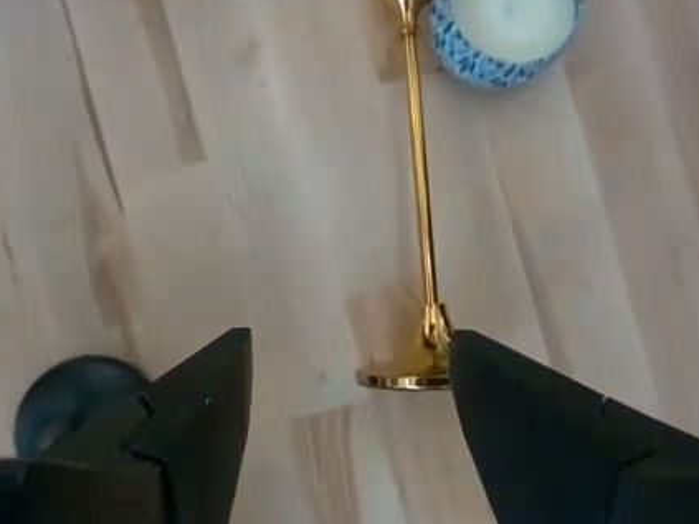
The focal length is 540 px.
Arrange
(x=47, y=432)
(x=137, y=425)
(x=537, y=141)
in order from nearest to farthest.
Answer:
1. (x=137, y=425)
2. (x=47, y=432)
3. (x=537, y=141)

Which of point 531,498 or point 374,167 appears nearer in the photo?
point 531,498

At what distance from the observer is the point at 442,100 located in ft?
0.849

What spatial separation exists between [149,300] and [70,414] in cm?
5.9

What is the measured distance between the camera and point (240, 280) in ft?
0.811

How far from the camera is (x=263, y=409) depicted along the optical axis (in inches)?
9.78

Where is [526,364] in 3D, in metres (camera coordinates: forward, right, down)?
(0.091, 0.029, 0.017)

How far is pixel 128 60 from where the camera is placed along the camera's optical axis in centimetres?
24.1

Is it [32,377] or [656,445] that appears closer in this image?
[656,445]

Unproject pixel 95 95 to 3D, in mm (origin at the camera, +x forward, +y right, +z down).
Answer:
(239, -119, -78)

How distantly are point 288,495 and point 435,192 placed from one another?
6.24 inches

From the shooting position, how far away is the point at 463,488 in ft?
0.852

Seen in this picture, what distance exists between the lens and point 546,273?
264mm

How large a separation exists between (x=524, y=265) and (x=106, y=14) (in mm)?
231

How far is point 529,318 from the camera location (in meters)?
0.264

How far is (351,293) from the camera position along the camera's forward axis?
253 millimetres

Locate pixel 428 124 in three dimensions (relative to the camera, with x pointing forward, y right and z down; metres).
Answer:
(0.258, 0.037, -0.065)

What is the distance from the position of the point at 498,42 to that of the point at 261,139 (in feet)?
0.364

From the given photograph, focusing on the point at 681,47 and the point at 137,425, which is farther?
the point at 681,47

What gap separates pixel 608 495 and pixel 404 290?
194 millimetres

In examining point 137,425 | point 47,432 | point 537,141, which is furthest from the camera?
point 537,141

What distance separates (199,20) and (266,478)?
0.713 ft

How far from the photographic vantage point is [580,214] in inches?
10.49
